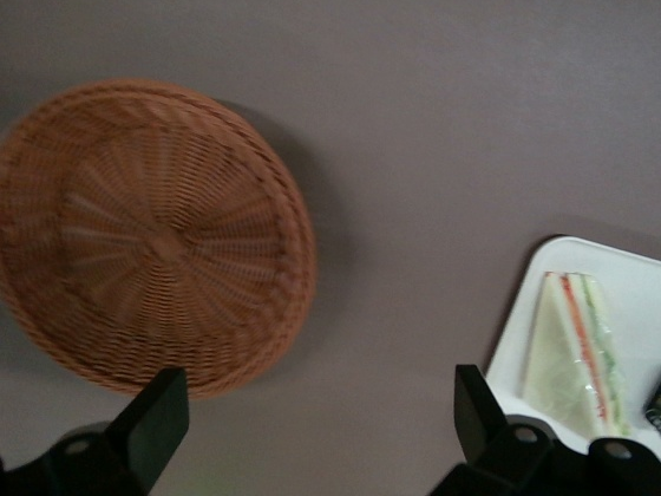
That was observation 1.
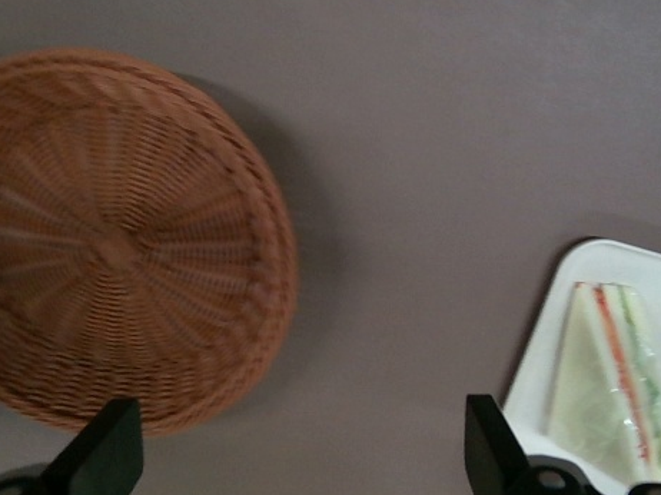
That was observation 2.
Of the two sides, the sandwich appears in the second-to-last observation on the right.
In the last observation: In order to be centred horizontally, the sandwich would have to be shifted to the left.
